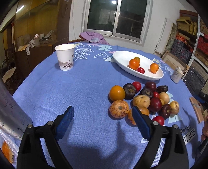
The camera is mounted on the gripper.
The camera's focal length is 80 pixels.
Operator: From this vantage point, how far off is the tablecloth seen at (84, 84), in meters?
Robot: roughly 0.222 m
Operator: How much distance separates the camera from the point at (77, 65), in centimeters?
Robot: roughly 29.4 cm
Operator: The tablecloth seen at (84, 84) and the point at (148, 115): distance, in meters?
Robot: roughly 0.179 m
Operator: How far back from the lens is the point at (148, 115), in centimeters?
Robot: roughly 13.4 cm
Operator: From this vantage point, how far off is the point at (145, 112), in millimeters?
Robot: roughly 134 mm
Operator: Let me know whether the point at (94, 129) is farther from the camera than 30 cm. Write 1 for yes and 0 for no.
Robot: 0
